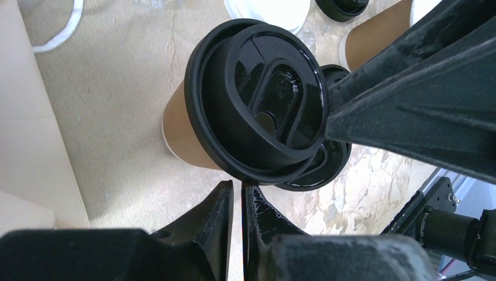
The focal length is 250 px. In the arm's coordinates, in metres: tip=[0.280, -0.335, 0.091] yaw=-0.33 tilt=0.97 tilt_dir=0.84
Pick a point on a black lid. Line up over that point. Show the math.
Black lid: at (255, 96)
Spot straight below the gripper: (197, 174)
Gap right in the image ≈ -0.008 m (measured in the arm's xy plane; from this camera angle, the point appears right of the landing spot)
Gap up in the image ≈ 0.045 m
Image right, in the arm's axes = (cos(yaw), sin(yaw)) = (cos(-0.33), sin(-0.33)) = (0.946, -0.324)
Image up, in the arm's axes = (-sin(yaw), cos(yaw)) = (0.324, 0.946)
Move = gap right · image right + gap up · image up = -0.008 · (0.946, -0.324) + 0.045 · (0.324, 0.946) = (0.007, 0.045) m
New position = tip + move = (0.280, -0.335) + (0.007, 0.045) = (0.287, -0.290) m
Distance to move = √(0.007² + 0.045²) = 0.046 m
Lined up already (within 0.02 m)? 0.046 ≥ 0.02, so no
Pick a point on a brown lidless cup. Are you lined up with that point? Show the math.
Brown lidless cup: at (376, 33)
Spot straight below the gripper: (197, 174)
Gap right in the image ≈ 0.166 m
Gap up in the image ≈ 0.139 m
Image right, in the arm's axes = (cos(yaw), sin(yaw)) = (cos(-0.33), sin(-0.33)) = (0.946, -0.324)
Image up, in the arm's axes = (-sin(yaw), cos(yaw)) = (0.324, 0.946)
Move = gap right · image right + gap up · image up = 0.166 · (0.946, -0.324) + 0.139 · (0.324, 0.946) = (0.202, 0.078) m
New position = tip + move = (0.280, -0.335) + (0.202, 0.078) = (0.482, -0.257) m
Distance to move = √(0.202² + 0.078²) = 0.217 m
Lined up (within 0.02 m)? 0.217 ≥ 0.02, so no
